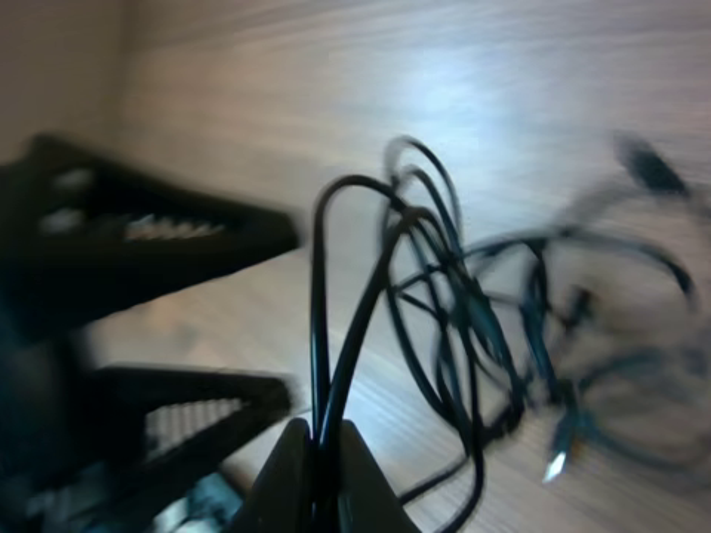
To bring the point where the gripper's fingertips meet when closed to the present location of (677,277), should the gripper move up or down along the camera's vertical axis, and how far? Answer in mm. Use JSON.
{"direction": "up", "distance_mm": 29}

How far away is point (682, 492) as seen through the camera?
0.265m

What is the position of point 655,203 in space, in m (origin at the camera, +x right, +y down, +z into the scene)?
(0.164, -0.034, 0.272)

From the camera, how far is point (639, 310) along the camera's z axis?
277 mm

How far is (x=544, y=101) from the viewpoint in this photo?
0.310 m

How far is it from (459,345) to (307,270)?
0.167m

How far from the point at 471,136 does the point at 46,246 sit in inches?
11.76

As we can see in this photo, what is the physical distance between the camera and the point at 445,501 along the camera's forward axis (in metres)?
0.358

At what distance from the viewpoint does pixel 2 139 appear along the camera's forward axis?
65.8cm

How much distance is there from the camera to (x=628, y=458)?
28.1 cm

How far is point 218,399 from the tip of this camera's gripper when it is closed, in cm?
10.5

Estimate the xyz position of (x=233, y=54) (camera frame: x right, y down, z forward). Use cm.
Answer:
(-13.7, -23.9, 52.9)

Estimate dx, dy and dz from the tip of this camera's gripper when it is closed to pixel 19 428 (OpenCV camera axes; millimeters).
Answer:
(-74, 5, 15)

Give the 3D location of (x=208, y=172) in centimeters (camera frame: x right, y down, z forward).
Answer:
(-17.7, -11.3, 56.4)

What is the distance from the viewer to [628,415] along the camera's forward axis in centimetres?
28.1

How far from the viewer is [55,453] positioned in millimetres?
131

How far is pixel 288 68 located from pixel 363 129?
0.125m

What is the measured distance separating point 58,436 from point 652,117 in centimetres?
31.4

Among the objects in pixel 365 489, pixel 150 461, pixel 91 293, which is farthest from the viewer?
pixel 150 461

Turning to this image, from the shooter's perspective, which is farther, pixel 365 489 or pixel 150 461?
pixel 150 461

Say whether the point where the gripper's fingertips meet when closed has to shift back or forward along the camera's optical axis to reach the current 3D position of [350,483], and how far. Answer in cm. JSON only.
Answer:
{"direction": "back", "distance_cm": 2.9}

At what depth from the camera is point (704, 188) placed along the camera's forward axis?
0.847 ft

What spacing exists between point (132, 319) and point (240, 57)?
418mm

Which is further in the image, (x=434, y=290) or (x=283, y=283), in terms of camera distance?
(x=283, y=283)

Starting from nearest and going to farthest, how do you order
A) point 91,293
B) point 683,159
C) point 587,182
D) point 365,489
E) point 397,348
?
point 365,489 < point 91,293 < point 683,159 < point 587,182 < point 397,348

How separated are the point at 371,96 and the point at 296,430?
36.1 centimetres

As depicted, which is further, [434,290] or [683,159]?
[434,290]
